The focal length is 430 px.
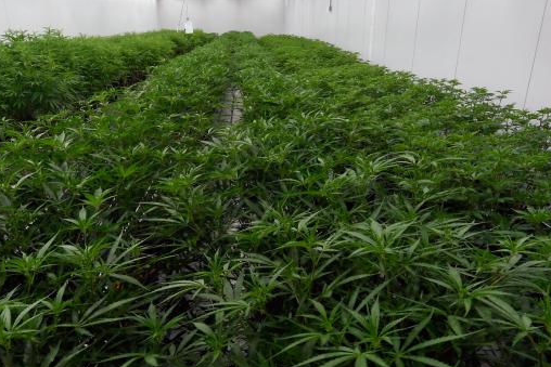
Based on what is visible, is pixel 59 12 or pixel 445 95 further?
pixel 59 12

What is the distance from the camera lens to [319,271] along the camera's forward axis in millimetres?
1238

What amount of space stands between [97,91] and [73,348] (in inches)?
230

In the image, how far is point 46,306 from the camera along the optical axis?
3.82 ft

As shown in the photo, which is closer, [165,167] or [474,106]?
[165,167]

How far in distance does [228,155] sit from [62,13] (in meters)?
15.4

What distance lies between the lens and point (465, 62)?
5.70 meters

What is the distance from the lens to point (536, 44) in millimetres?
4312

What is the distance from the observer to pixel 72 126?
252 centimetres

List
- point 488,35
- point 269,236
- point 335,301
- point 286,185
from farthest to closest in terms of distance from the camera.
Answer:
point 488,35
point 286,185
point 269,236
point 335,301

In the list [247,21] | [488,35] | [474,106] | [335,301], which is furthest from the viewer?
[247,21]

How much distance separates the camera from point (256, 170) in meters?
2.17

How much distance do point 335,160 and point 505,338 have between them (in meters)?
1.24

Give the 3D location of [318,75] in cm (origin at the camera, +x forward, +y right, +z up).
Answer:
(514, 48, 127)

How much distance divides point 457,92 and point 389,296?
3.77m

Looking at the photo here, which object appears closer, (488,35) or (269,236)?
(269,236)

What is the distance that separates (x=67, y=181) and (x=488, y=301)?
1541mm

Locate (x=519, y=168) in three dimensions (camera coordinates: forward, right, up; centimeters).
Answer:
(222, 119, 7)

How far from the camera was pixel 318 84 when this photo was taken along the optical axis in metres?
4.57

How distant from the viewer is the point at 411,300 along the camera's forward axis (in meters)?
1.11

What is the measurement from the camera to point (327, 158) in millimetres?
2162

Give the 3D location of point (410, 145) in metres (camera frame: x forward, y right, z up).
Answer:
(2.43, 0.73, 0.21)

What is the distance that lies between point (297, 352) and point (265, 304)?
0.22 m
